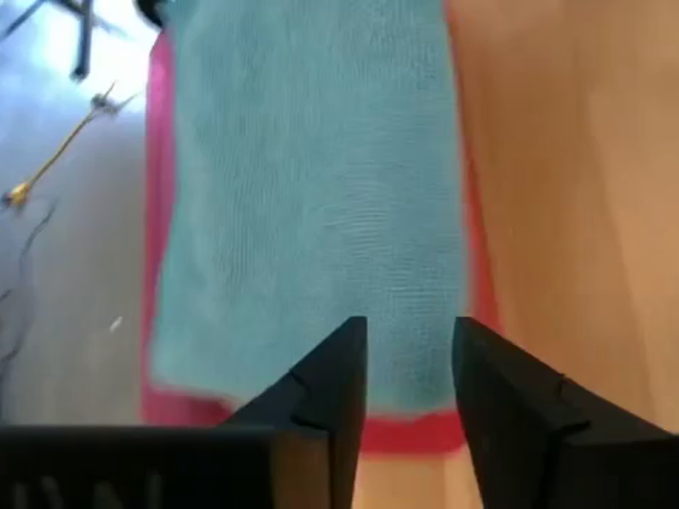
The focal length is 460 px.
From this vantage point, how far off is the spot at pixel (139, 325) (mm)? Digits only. 1892
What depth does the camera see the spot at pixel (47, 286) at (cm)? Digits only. 236.4
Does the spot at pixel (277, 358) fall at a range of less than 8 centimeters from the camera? nope
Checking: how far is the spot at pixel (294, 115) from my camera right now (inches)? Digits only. 6.5
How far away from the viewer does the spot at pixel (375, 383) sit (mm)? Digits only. 138
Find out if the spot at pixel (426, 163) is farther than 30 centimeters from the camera nope
